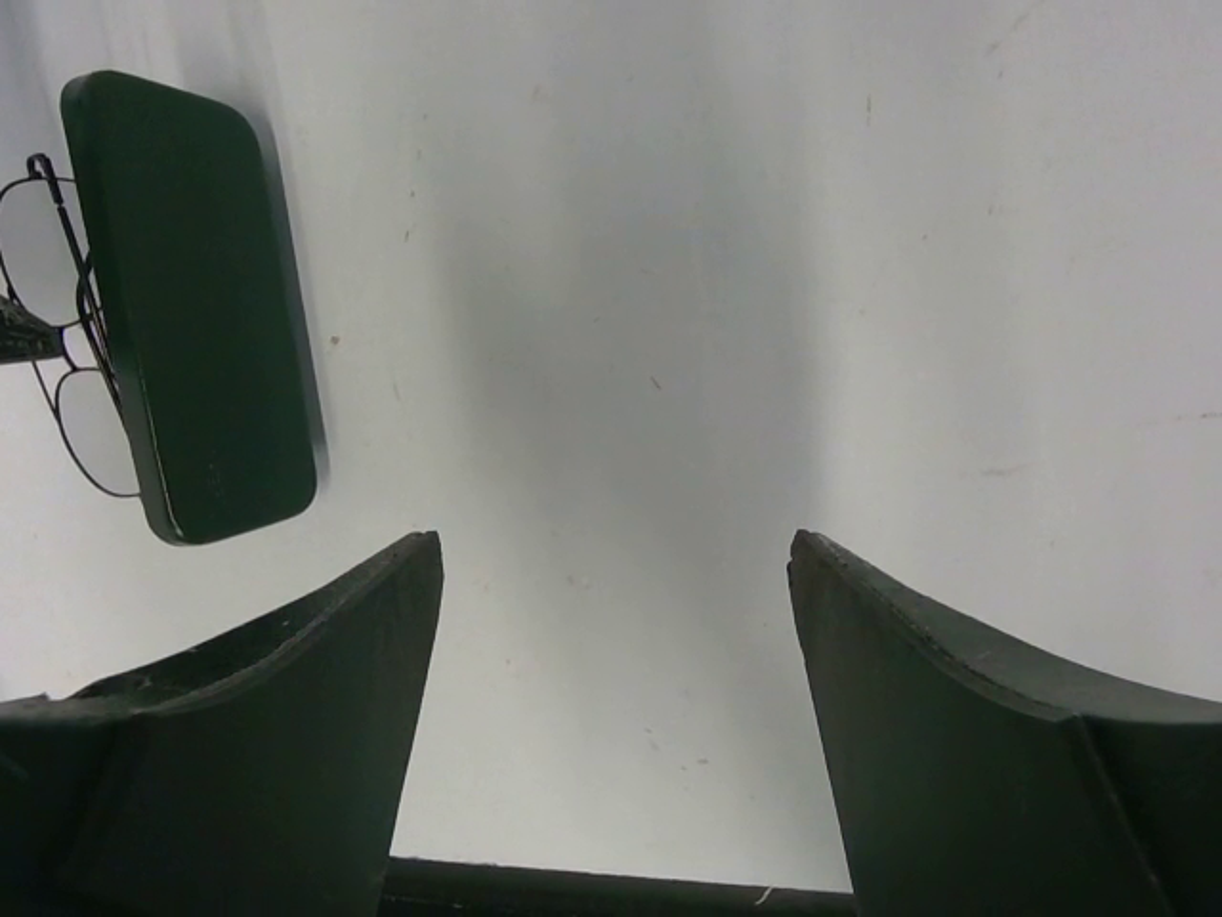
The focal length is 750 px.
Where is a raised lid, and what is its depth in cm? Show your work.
Pixel: (193, 306)
Edge pixels: (151, 82), (245, 531)
Span in the image = √((245 − 151)² + (531 − 82)²) = 459 px
Actual span ≈ 16.2 cm
Depth = focal length × actual span ÷ span in the image = 750 × 16.2 ÷ 459 = 26.5 cm
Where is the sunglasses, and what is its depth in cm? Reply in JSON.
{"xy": [65, 411], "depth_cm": 38.1}
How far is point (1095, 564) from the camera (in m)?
0.247
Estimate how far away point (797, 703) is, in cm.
28.7
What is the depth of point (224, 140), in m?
0.285
